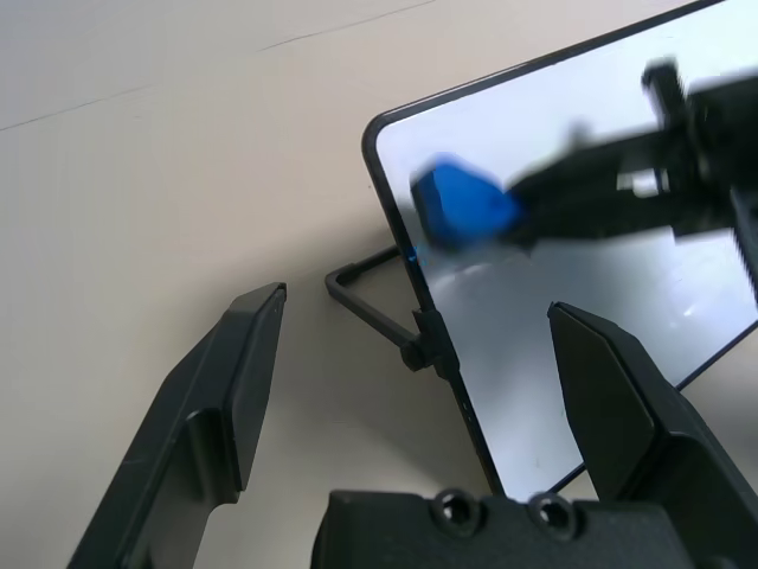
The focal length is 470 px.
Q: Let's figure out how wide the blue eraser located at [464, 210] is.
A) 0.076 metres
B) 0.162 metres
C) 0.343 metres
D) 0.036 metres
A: D) 0.036 metres
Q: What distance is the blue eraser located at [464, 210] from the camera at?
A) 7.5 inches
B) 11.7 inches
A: A) 7.5 inches
